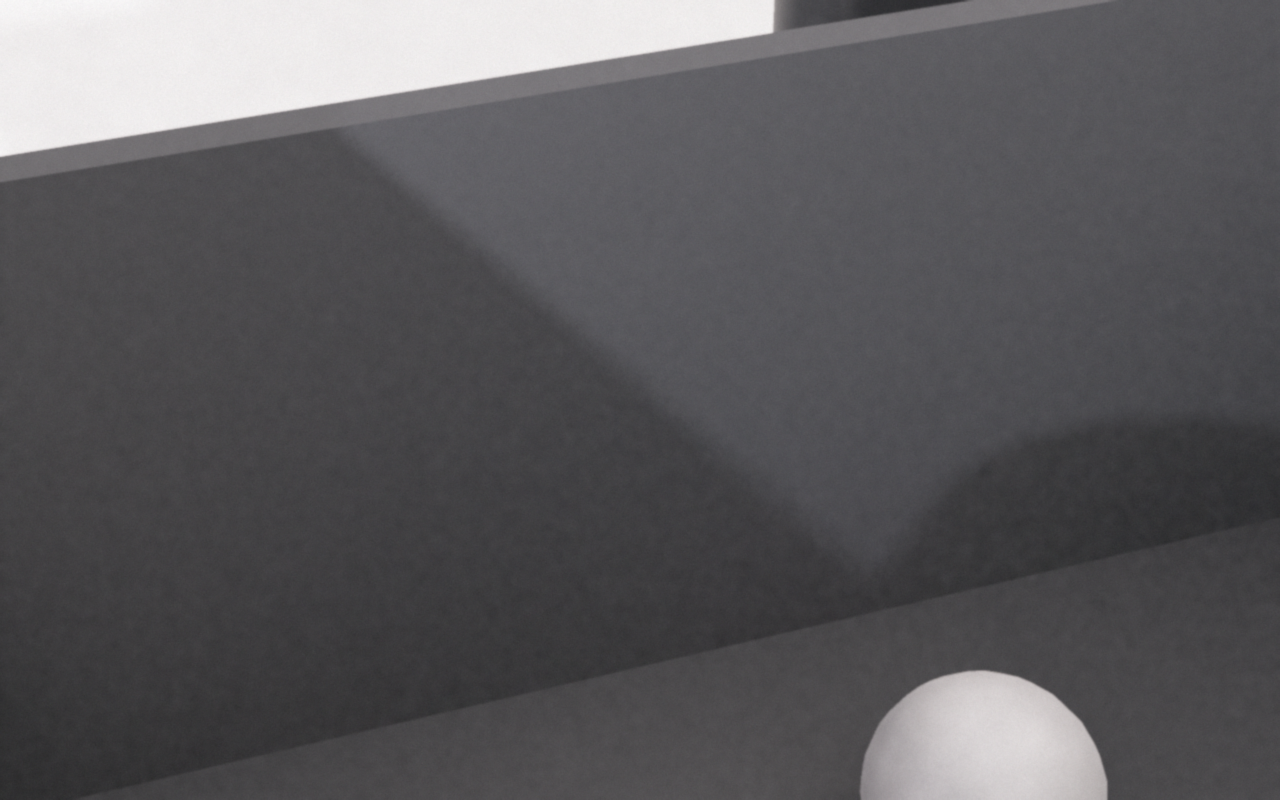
the point at [1052, 278] depth value (centimetres): 48.4
camera-to-point at [1135, 565] distance (centimetres): 57.6
the point at [1276, 306] camera range (centimetres): 51.9
the point at [425, 392] vs the point at [792, 627] farther: point at [792, 627]
the point at [820, 642] camera range (centimetres): 55.3
estimated depth of the point at [1117, 251] (centimetres): 48.4
spatial distance the point at [1135, 565] to the point at [1052, 278] (centimetres): 13.9
